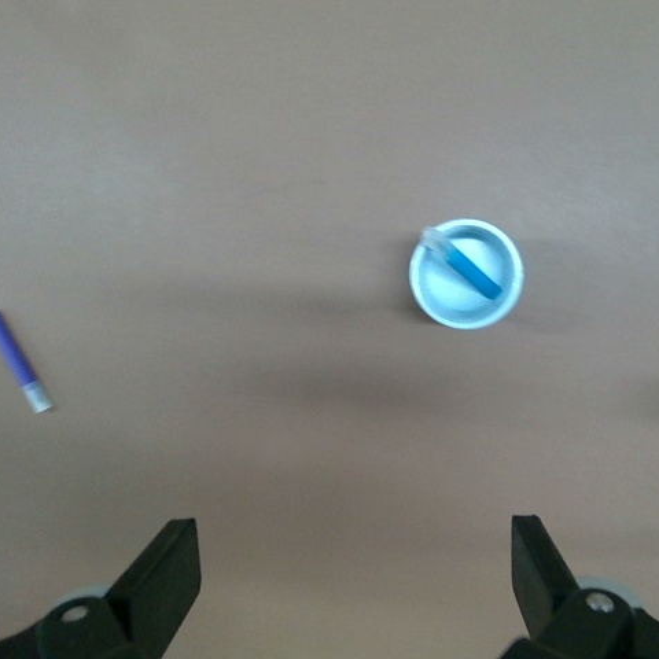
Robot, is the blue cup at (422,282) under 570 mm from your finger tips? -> Yes
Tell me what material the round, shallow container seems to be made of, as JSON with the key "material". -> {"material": "plastic"}
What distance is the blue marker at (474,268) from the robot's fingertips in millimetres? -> Estimated at 351 mm.
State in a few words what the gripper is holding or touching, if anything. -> nothing
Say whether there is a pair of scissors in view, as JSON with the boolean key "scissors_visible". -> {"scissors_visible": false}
